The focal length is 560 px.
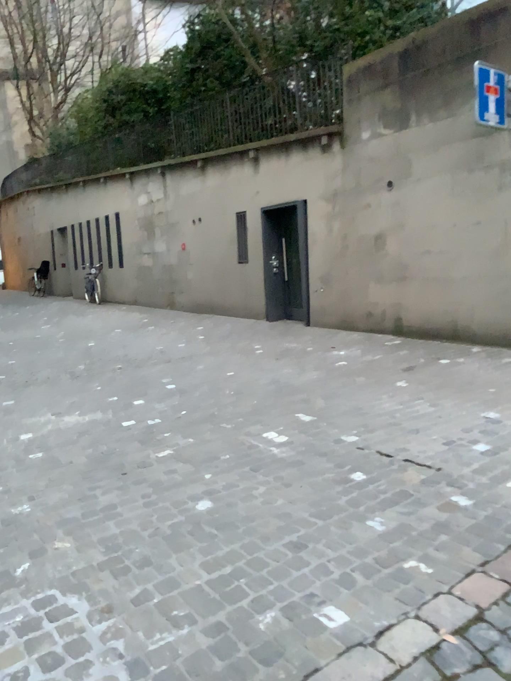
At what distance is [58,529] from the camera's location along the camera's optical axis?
276cm

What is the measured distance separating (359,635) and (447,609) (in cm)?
34

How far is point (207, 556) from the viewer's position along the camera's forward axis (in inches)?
93.9

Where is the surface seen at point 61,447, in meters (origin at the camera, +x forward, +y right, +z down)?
(4.00, -1.37, 0.81)

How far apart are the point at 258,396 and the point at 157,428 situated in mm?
968

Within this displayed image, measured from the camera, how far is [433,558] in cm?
224

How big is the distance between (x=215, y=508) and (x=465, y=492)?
4.05ft

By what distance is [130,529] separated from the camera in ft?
8.79

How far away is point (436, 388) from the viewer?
4.51 metres

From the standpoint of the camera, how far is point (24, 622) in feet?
6.74

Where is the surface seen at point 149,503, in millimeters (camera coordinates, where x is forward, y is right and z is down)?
(2953, -553, 892)

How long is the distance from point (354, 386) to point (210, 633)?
3.12m

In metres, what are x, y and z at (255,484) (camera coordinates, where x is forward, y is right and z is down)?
(3.07, 0.01, 0.83)

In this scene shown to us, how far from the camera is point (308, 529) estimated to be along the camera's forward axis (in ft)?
8.34

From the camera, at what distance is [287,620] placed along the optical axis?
1942mm

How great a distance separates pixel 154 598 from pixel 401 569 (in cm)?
96

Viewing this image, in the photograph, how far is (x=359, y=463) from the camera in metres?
3.21
